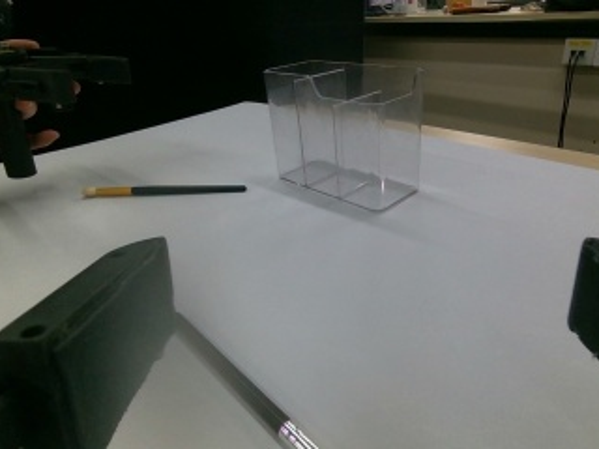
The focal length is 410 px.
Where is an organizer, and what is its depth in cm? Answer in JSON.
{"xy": [345, 105], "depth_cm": 29.4}
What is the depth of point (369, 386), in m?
0.179
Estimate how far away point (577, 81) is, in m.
1.263
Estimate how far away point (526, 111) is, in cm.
138.4
